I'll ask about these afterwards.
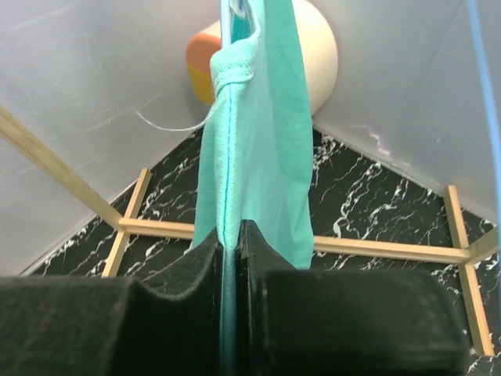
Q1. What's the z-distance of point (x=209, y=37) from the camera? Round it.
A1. 47 cm.

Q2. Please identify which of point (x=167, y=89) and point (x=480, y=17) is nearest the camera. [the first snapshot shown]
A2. Point (x=480, y=17).

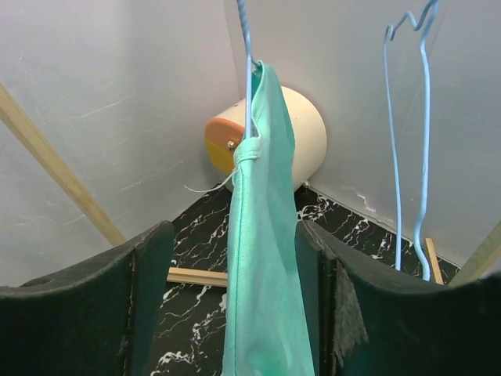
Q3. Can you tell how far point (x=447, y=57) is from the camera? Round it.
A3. 44 cm.

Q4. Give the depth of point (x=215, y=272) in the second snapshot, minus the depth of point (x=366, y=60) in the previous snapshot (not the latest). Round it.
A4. 11 cm.

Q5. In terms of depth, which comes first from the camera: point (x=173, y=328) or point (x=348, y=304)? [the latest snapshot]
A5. Point (x=348, y=304).

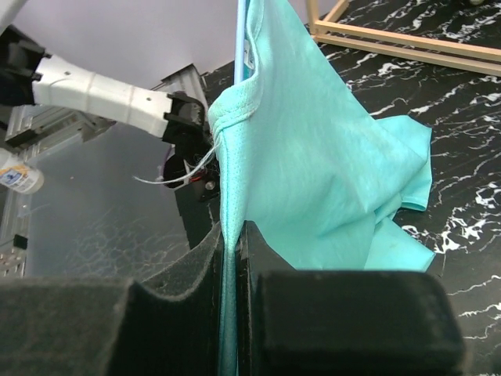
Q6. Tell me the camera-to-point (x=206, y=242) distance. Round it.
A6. 11 cm.

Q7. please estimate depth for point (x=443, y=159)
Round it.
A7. 48 cm.

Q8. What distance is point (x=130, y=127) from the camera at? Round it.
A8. 78 cm.

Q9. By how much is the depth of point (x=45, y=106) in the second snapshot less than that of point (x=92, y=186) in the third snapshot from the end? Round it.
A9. 14 cm.

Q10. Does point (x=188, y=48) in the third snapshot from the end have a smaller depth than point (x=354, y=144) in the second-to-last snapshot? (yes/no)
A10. Yes.

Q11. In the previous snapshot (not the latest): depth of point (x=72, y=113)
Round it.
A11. 53 cm.

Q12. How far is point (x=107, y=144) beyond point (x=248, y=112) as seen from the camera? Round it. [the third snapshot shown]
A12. 65 cm.

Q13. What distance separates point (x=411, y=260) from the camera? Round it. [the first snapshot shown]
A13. 50 cm.

